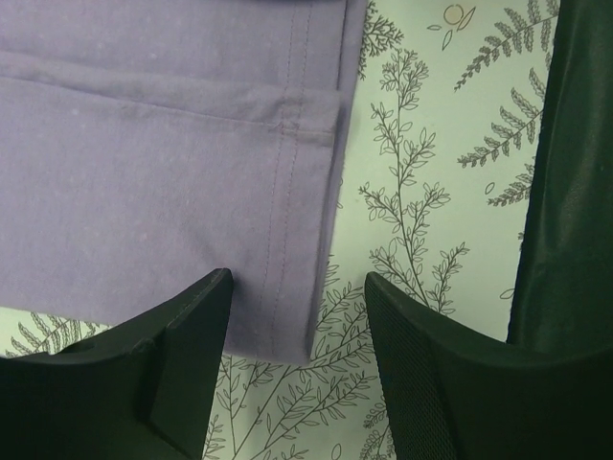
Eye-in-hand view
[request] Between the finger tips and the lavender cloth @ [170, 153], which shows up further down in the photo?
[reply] The finger tips
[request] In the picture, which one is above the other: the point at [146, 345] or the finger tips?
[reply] The finger tips
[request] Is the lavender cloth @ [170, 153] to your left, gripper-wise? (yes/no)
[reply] Yes
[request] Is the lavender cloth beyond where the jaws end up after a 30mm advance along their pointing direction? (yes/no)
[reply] Yes
